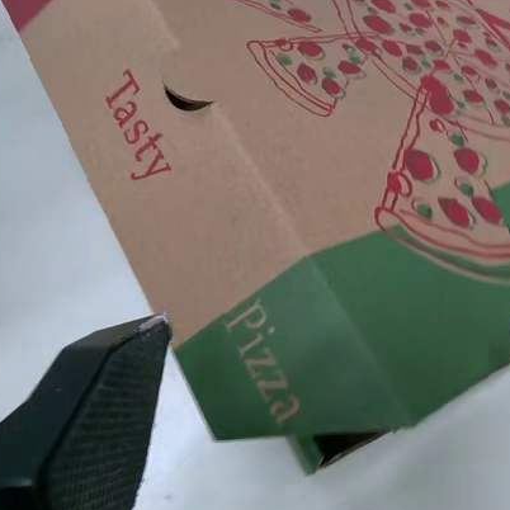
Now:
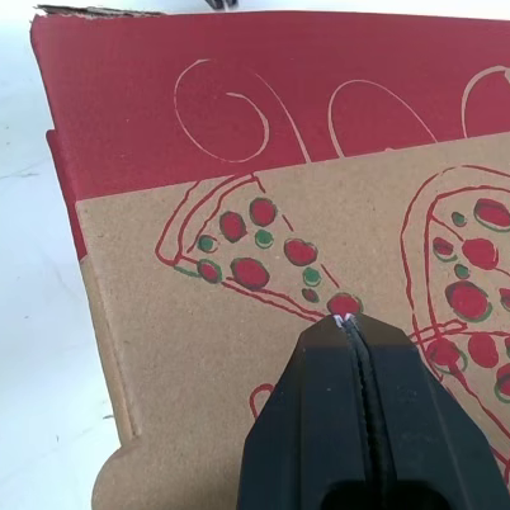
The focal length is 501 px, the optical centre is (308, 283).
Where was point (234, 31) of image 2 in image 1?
out of view
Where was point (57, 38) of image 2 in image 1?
out of view
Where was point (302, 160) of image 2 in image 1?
out of view
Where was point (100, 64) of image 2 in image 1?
out of view
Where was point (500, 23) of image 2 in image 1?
out of view
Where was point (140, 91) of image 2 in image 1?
out of view
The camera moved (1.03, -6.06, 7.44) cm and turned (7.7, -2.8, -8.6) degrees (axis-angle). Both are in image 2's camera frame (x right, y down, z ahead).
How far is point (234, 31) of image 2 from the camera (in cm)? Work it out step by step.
In image 1: out of view, so can't triangulate
Depth ≈ 13.6 cm
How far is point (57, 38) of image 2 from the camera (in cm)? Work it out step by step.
In image 1: out of view, so can't triangulate
Depth ≈ 12.1 cm
